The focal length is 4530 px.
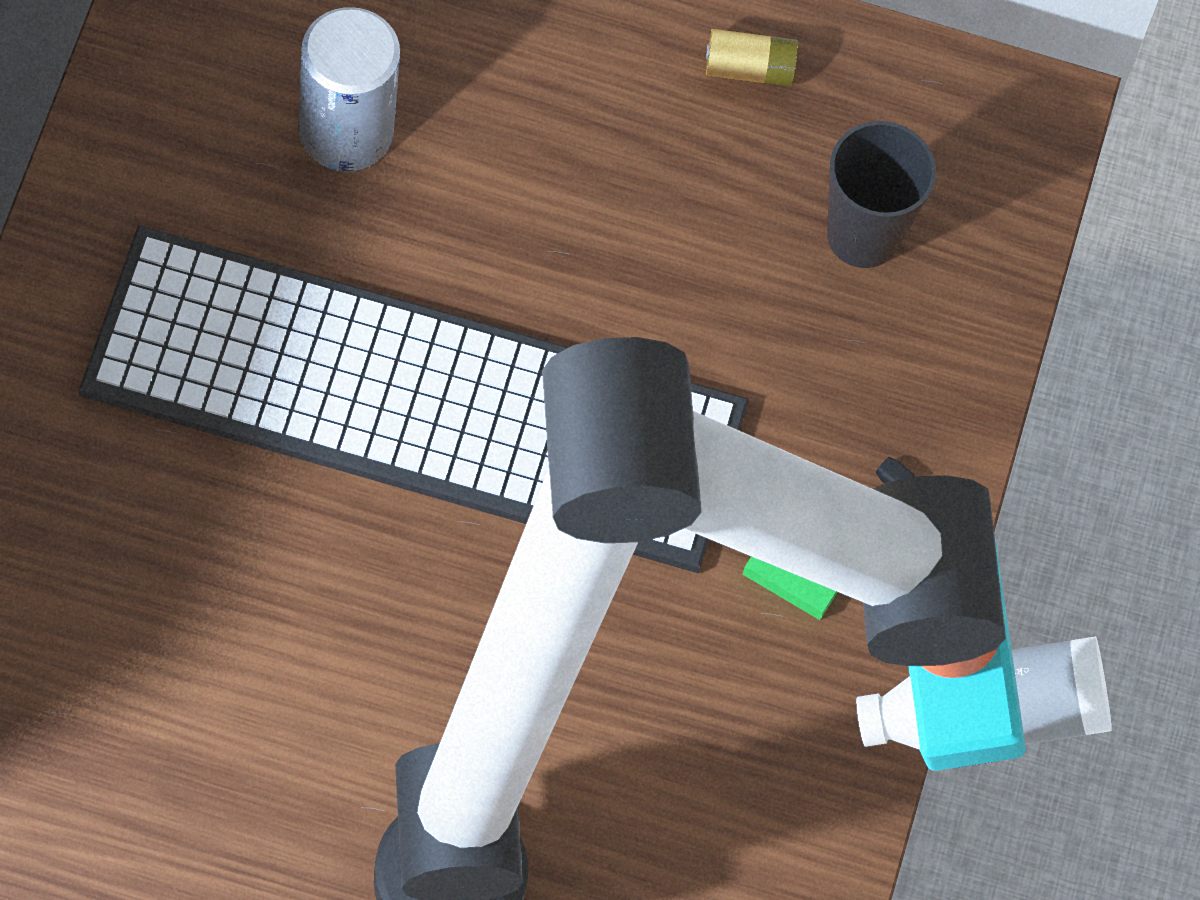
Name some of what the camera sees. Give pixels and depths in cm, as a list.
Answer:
- can (348, 89): 302.5 cm
- keyboard (341, 378): 305.4 cm

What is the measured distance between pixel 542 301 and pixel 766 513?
802mm

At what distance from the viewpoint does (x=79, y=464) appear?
9.947ft

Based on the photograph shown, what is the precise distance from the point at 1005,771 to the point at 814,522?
1644 millimetres

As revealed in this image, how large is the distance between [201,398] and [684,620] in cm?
35.7

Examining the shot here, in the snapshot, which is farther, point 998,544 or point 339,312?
point 998,544

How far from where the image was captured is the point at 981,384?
10.198 ft

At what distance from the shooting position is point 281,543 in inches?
118.92

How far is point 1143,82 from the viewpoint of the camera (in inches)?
166.99

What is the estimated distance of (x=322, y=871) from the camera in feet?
9.617

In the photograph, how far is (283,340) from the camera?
3.063 meters

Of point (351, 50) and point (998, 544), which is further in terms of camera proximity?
point (998, 544)

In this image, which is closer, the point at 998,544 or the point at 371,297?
the point at 371,297

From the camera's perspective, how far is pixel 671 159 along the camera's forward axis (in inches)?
124.37

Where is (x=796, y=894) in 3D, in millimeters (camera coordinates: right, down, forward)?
(128, 290, 2950)

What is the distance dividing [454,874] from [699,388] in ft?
1.463

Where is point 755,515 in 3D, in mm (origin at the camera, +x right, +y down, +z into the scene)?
(80, 34, 2323)

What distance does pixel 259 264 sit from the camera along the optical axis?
308.6 cm
